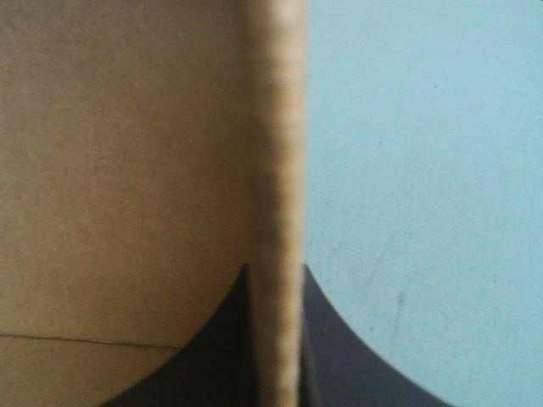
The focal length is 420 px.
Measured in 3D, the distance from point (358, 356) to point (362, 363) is 0.1 inches.
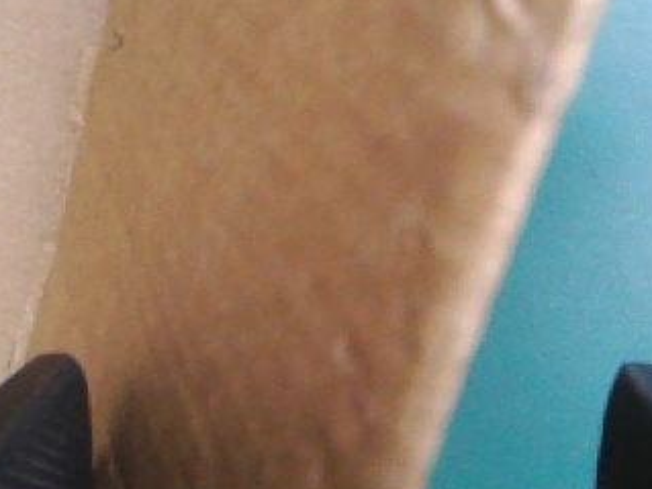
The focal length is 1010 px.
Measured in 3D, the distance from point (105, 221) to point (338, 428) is 2.9 inches.
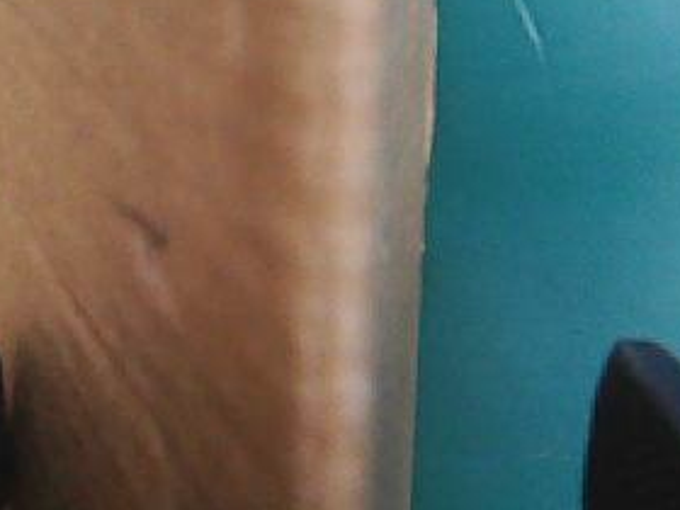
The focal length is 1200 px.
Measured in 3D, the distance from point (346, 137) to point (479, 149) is 3.6 inches.
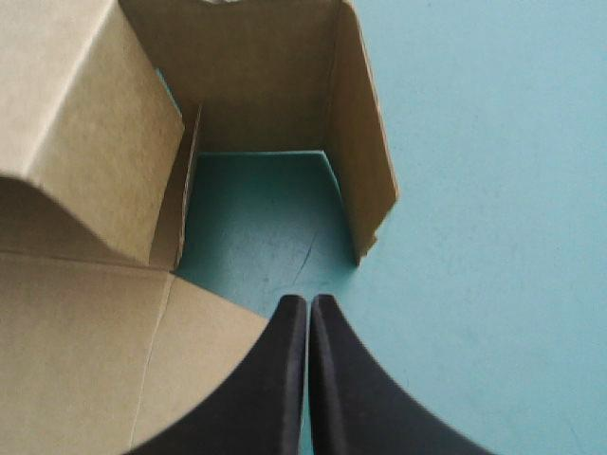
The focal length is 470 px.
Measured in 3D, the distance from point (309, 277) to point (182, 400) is 4.8 inches.
